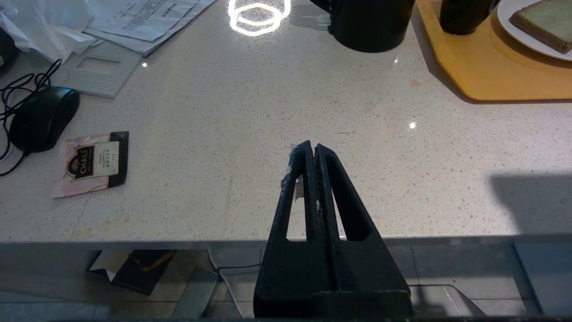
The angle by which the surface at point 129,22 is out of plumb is 87°.
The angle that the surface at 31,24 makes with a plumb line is 63°.
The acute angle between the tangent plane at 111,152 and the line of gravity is 82°.
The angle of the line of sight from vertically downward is 32°.
